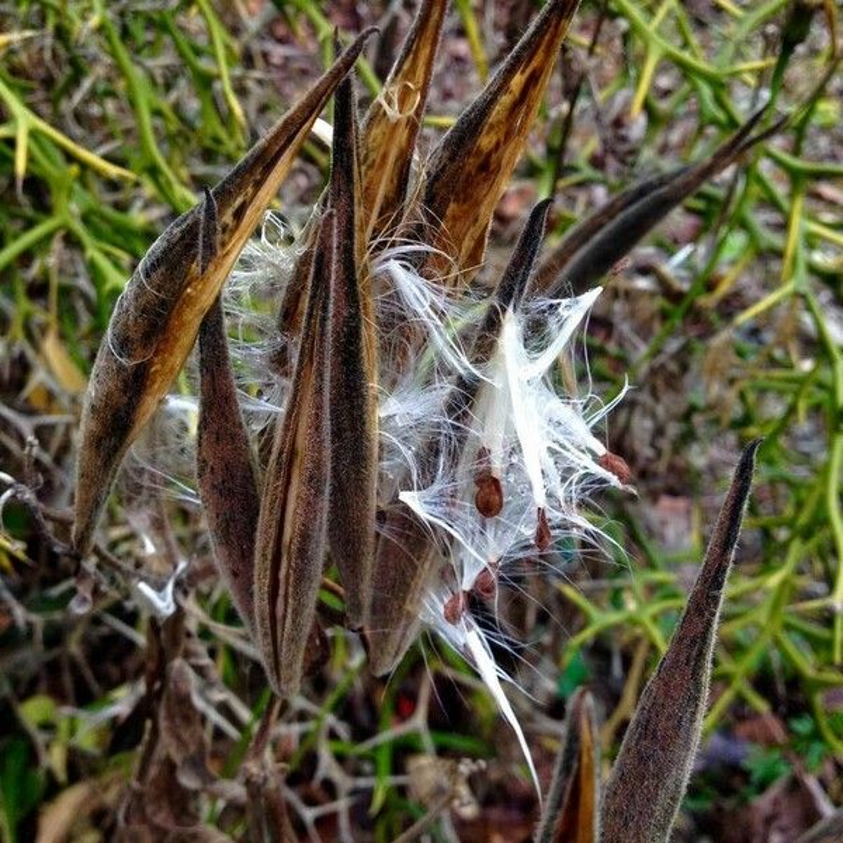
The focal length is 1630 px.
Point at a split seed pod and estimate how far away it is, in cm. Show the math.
Location: (403, 526)
Endpoints: (370, 665), (547, 201)
Size in pixels = sqrt((547 - 370)^2 + (665 - 201)^2) = 497 px
Real size: about 9.0 cm
Depth = focal length * real size / size in pixels = 1630 * 9.0 / 497 = 29.5 cm
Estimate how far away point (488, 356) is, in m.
0.272
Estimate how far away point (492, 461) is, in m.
0.272
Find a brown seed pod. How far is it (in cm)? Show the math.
Location: (179, 304)
Endpoints: (73, 544), (364, 34)
Size in pixels = sqrt((364 - 73)^2 + (544 - 34)^2) = 587 px
Real size: about 9.6 cm
Depth = focal length * real size / size in pixels = 1630 * 9.6 / 587 = 26.7 cm
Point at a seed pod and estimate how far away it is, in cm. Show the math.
Location: (350, 373)
Endpoints: (346, 82), (354, 625)
Size in pixels = sqrt((354 - 346)^2 + (625 - 82)^2) = 543 px
Real size: about 9.0 cm
Depth = focal length * real size / size in pixels = 1630 * 9.0 / 543 = 27.0 cm
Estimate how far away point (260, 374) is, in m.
0.291
